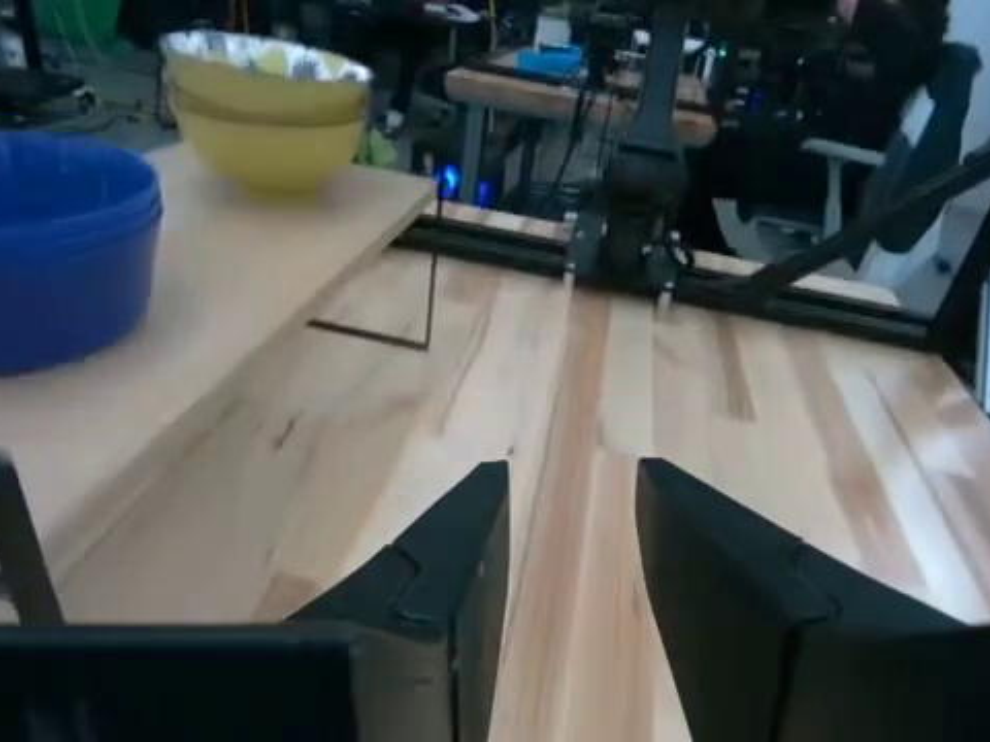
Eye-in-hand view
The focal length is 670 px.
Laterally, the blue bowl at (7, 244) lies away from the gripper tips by 7 inches to the left.
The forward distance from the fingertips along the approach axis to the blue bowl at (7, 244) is 4 inches.
